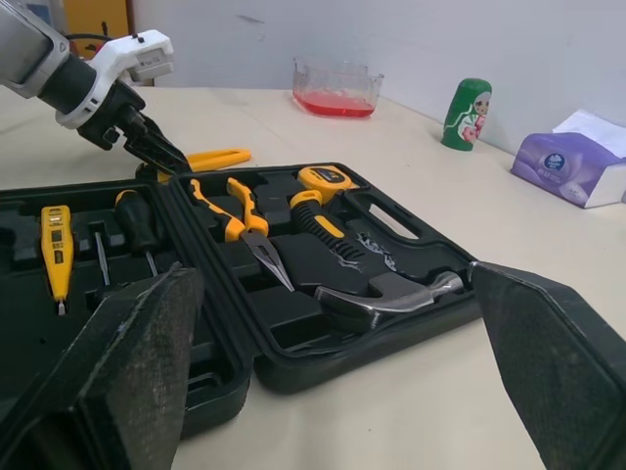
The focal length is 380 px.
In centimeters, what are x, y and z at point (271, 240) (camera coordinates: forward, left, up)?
(29.1, 3.0, -0.4)

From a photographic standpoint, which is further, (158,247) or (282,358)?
(158,247)

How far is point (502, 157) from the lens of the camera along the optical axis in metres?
0.650

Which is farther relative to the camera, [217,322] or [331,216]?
[331,216]

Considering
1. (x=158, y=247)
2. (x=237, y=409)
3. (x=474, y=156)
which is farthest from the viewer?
(x=474, y=156)

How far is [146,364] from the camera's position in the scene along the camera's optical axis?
0.208ft

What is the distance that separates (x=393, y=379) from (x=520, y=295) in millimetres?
163

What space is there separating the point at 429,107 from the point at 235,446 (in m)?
0.788

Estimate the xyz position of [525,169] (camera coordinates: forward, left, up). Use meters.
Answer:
(0.566, -0.323, 0.098)

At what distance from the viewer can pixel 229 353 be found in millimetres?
195

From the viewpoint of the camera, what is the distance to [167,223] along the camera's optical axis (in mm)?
286

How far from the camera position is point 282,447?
0.180 meters

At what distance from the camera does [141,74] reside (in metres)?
0.349

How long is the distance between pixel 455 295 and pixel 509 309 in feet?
0.649

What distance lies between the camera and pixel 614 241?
1.402 ft

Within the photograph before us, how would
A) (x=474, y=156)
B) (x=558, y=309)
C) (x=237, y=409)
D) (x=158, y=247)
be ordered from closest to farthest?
(x=558, y=309) < (x=237, y=409) < (x=158, y=247) < (x=474, y=156)

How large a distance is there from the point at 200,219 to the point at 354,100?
534 mm

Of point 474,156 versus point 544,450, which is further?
point 474,156

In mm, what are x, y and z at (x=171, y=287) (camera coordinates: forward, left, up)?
(79, 29, -11)

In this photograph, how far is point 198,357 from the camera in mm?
197

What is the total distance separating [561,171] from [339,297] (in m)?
0.451

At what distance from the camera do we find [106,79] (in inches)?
12.87

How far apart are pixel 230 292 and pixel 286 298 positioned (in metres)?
0.034
